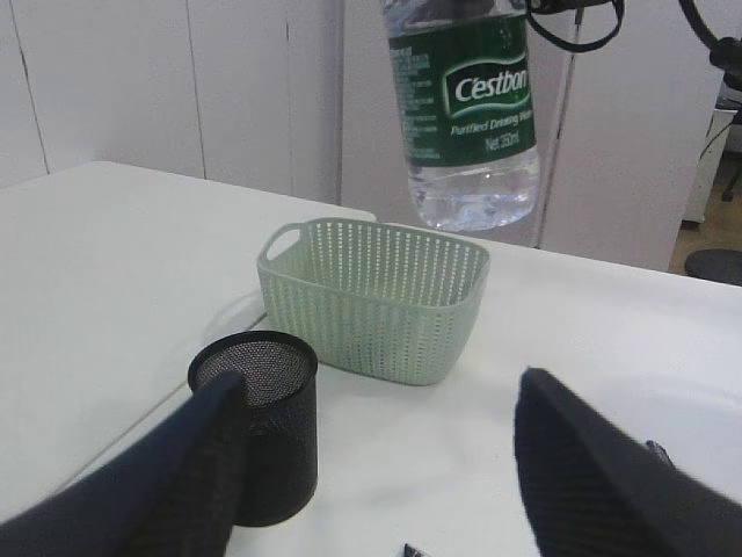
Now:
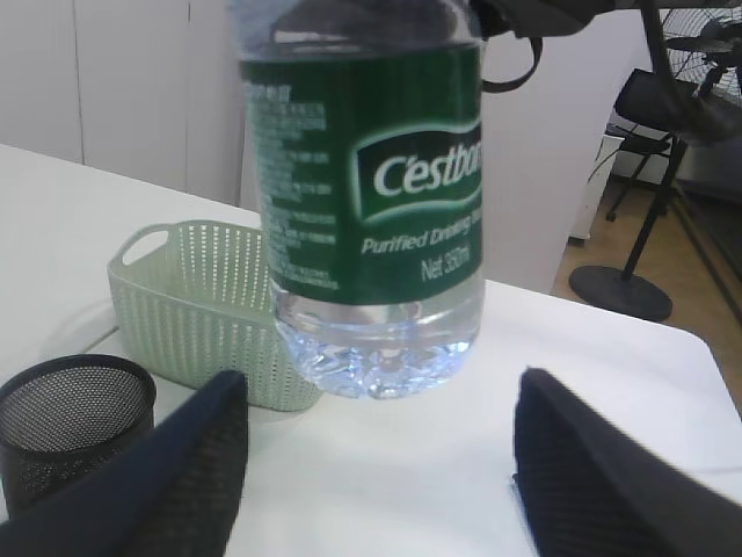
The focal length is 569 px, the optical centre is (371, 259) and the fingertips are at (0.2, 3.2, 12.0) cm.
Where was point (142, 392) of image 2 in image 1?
[304, 360]
